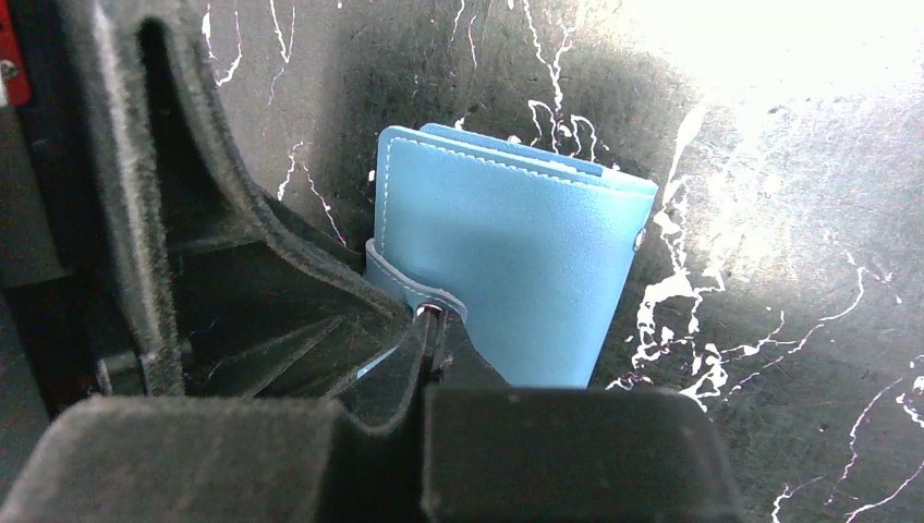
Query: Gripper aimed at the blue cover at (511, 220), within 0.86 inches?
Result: No.
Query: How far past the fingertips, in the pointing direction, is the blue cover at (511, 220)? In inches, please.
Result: Around 0.6 inches.
